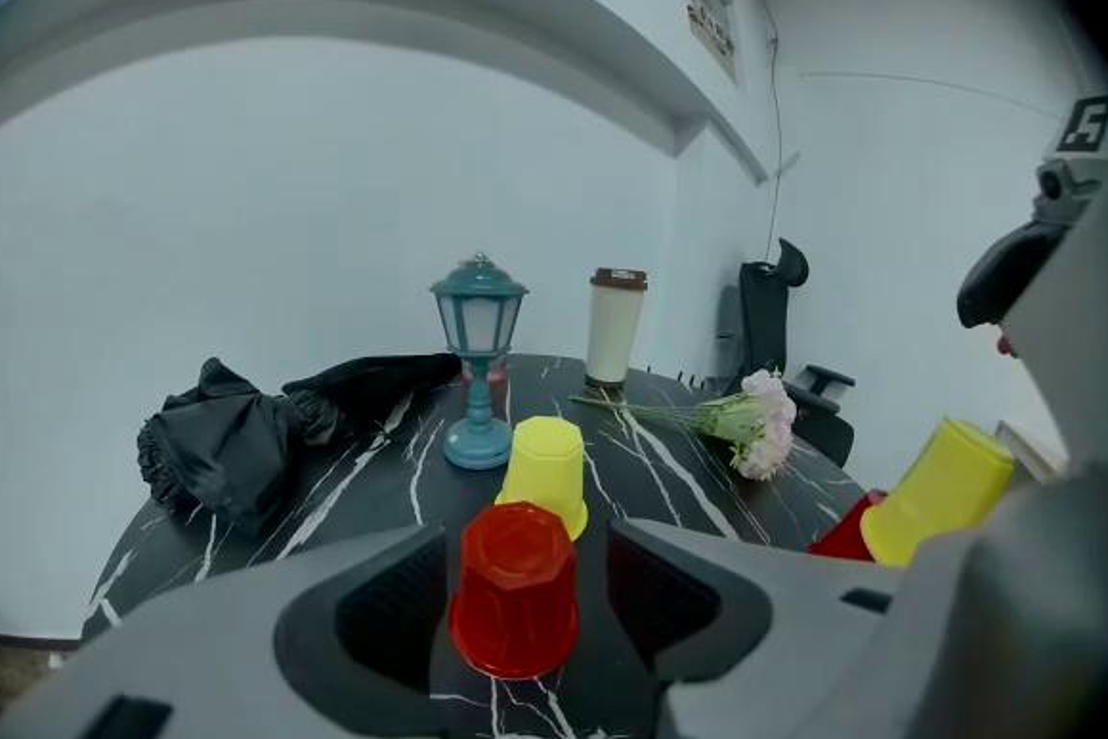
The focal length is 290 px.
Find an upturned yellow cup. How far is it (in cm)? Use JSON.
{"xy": [545, 470], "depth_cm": 17.5}
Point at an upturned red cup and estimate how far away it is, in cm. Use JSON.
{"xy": [514, 587], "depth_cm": 10.3}
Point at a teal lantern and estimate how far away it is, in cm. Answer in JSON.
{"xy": [480, 359], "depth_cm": 24.4}
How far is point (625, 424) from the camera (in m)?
0.36
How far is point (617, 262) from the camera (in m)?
0.78
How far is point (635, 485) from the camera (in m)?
0.25
